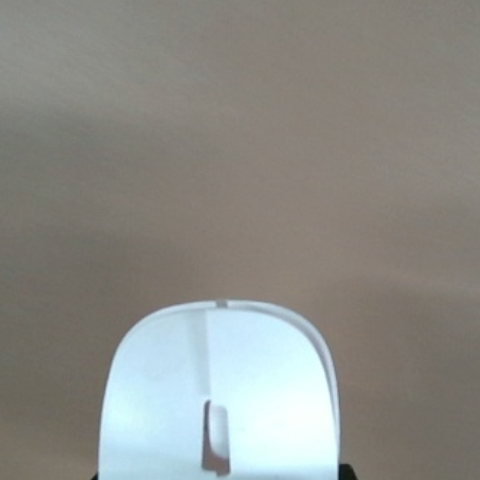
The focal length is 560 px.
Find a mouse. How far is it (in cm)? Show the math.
Pixel: (219, 424)
Endpoints: (100, 468), (336, 468)
Span in the image = 336 - 100 = 236 px
True span ≈ 5.4 cm
Depth = focal length × true span / span in the image = 560 × 5.4 / 236 = 12.8 cm
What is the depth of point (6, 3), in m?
0.229
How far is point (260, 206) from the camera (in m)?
0.238
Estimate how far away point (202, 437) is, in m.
0.125
